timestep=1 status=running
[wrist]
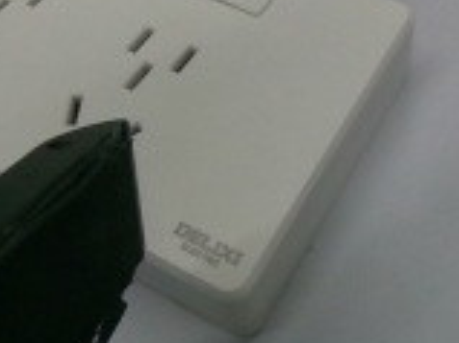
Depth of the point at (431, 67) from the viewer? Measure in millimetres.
Somewhere near 172 mm.
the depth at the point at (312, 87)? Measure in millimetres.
Close to 144 mm.
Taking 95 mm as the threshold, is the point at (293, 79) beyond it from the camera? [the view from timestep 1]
yes
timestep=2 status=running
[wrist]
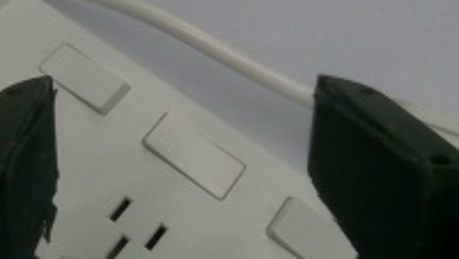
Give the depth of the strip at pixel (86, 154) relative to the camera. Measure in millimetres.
Depth: 147 mm.
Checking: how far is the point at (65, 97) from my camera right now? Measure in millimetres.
Approximately 154 mm.
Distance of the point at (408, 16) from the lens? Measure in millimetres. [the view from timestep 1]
I'd estimate 151 mm.
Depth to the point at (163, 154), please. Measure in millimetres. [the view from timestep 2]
It's about 150 mm away.
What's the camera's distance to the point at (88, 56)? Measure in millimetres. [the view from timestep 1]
I'd say 157 mm.
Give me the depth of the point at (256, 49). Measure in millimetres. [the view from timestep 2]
206 mm.
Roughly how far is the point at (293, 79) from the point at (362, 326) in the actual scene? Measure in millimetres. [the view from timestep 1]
Roughly 59 mm in a straight line.
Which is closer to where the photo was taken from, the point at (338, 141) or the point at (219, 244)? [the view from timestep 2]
Closer: the point at (338, 141)
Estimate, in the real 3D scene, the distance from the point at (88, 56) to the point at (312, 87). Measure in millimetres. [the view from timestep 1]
About 54 mm apart.
